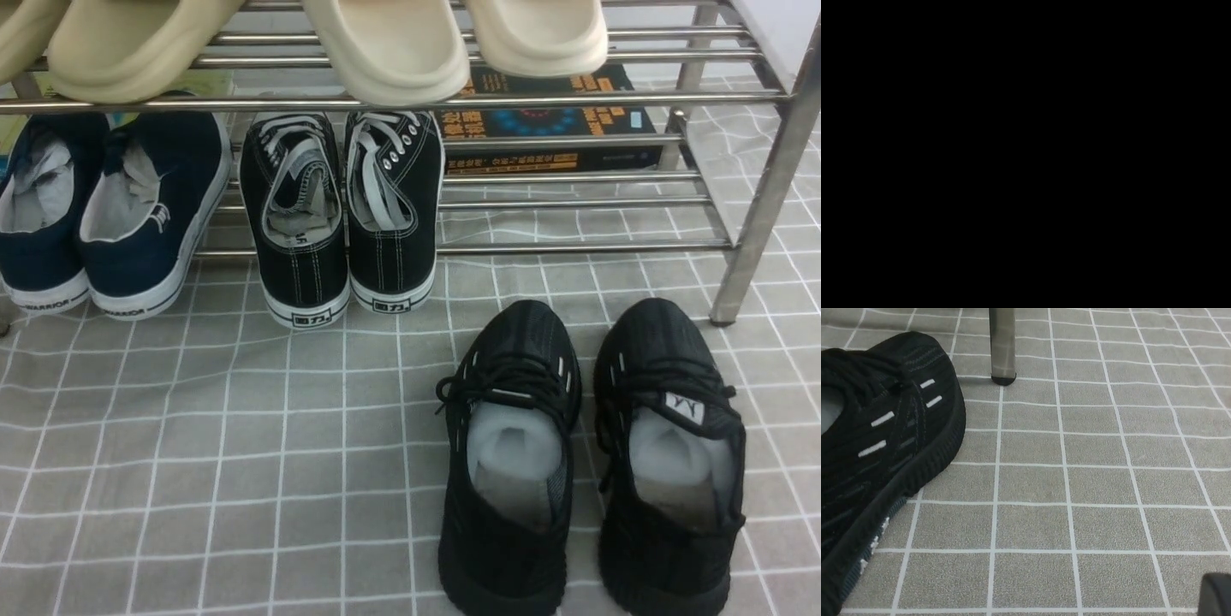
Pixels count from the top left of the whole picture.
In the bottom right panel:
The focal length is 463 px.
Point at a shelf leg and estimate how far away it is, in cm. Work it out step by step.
Position in the image: (1003, 343)
Edges: (990, 347), (1014, 346)
Apparent span = √((1014 - 990)² + (347 - 346)²) = 24 px
Actual span ≈ 2.0 cm
Depth = focal length × actual span / apparent span = 463 × 2.0 / 24 = 38.6 cm
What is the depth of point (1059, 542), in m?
0.268
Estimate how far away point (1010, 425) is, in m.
0.353
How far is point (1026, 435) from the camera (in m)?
0.345
